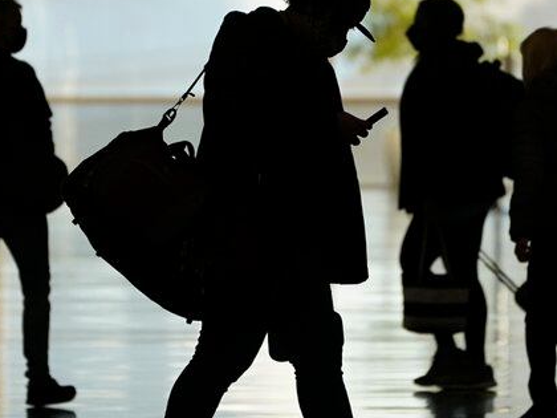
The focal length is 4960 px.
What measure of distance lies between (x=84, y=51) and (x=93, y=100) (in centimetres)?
64

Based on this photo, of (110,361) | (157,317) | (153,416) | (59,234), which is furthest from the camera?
(59,234)

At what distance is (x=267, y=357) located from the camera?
63.9 feet

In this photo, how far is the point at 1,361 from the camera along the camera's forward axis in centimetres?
1927

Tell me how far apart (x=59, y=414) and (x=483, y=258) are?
2230mm

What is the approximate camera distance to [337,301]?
81.5 ft

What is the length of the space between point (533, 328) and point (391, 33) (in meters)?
35.4

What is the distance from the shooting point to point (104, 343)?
822 inches

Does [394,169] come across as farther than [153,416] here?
Yes

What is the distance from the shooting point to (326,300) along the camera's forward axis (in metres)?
11.3

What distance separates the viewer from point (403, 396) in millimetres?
16997

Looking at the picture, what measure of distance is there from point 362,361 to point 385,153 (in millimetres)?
31484

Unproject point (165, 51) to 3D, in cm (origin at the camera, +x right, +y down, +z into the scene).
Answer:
(-120, -166, 5233)

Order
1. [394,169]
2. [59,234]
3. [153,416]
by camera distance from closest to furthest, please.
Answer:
[153,416]
[59,234]
[394,169]

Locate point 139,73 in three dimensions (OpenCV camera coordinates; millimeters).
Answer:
(-1458, -1423, 52229)

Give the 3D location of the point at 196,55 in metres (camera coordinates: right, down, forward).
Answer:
(-0.87, -1.63, 52.70)

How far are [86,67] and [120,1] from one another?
0.85m

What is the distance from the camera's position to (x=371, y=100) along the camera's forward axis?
5130 centimetres

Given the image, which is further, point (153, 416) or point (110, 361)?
point (110, 361)

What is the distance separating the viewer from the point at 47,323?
16.3 meters

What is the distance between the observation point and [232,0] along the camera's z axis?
5277 centimetres

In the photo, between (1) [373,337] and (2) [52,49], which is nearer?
(1) [373,337]

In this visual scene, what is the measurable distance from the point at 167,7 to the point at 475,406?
36.2 metres
